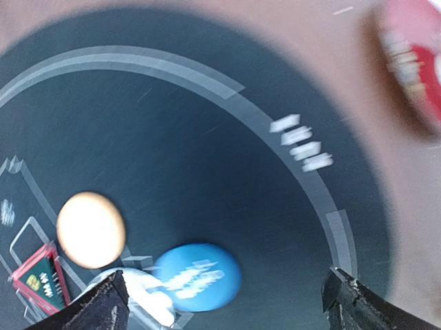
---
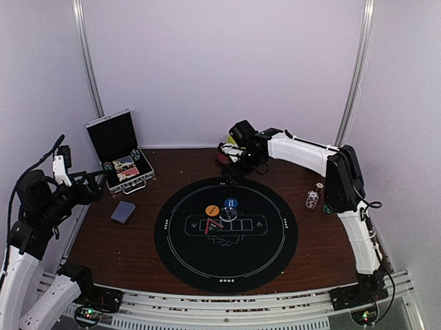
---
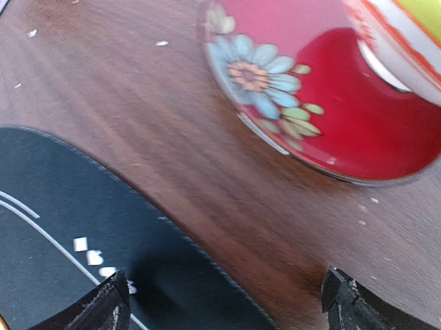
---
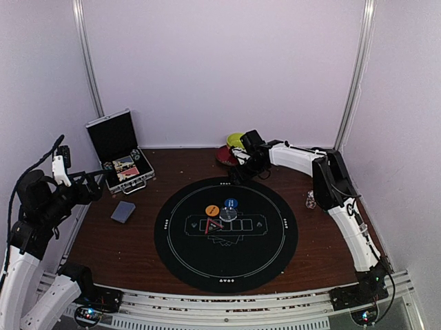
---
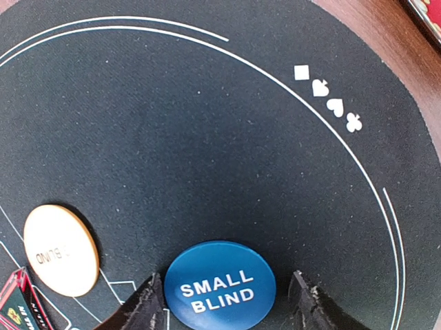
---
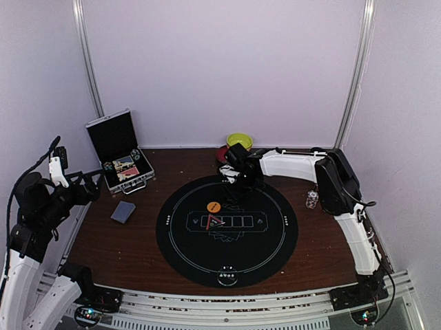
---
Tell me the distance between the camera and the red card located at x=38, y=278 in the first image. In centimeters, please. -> 12.1 cm
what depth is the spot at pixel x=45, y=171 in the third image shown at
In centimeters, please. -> 10.8 cm
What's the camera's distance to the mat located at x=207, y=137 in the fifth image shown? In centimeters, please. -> 9.3 cm
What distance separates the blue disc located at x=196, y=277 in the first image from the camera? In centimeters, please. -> 13.1 cm
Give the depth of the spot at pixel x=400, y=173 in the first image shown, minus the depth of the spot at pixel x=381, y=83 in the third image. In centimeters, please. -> 4.0 cm
